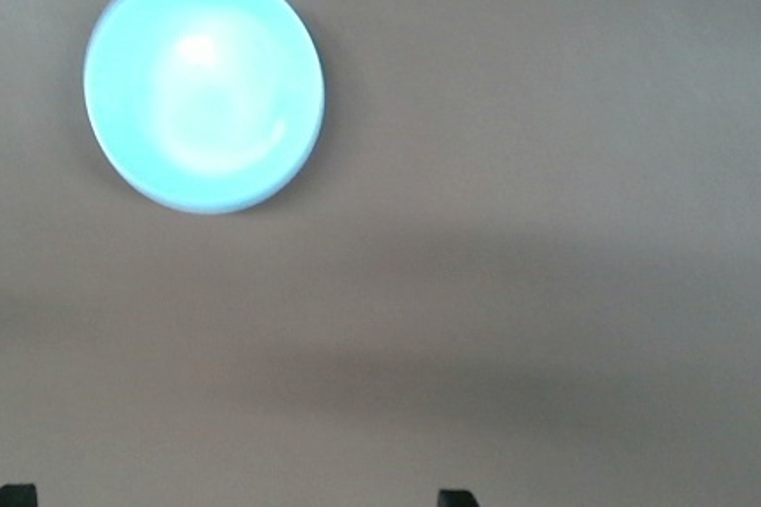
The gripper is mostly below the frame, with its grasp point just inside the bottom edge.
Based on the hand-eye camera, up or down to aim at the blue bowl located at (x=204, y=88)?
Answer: Up.
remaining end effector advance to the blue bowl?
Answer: 0.229m.
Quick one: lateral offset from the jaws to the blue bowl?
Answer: 0.034m to the left.
